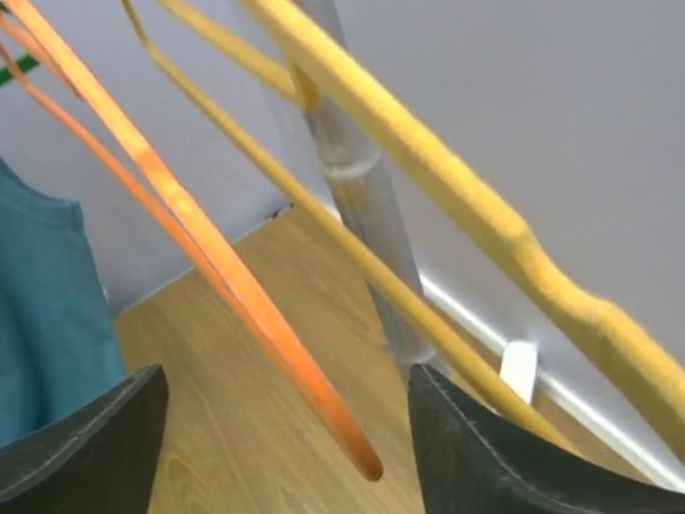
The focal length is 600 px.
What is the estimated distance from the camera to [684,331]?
14.40 inches

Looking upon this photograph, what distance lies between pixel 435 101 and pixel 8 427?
48.3cm

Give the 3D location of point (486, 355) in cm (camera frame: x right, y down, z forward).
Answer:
(13.6, 9.4, 57.0)

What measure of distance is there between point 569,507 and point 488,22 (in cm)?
36.5

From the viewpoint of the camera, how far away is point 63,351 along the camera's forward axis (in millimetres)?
546

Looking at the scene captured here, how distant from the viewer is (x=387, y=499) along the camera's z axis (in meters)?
0.490

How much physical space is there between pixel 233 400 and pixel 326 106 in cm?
48.1

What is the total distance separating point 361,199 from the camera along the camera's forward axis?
211 millimetres

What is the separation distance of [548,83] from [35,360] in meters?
0.496

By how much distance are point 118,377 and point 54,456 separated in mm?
503

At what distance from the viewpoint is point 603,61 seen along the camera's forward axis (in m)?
0.317

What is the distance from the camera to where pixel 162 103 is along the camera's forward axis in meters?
0.722

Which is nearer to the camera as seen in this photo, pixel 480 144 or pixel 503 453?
pixel 503 453

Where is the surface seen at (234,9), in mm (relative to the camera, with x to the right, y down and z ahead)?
(-126, -286, 710)

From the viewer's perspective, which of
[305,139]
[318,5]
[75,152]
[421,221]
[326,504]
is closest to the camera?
[318,5]

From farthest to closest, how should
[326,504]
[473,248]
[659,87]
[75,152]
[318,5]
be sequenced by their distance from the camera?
[75,152]
[473,248]
[326,504]
[659,87]
[318,5]

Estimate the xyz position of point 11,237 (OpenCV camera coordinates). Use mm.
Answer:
(-277, -16, 487)

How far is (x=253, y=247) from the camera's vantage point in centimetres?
78.8

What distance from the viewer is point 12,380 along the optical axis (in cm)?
53.4

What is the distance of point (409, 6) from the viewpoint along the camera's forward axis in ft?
1.460

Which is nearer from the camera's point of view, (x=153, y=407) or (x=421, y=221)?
(x=153, y=407)

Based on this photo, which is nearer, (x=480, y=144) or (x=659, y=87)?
(x=659, y=87)

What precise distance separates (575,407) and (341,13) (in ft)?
1.280
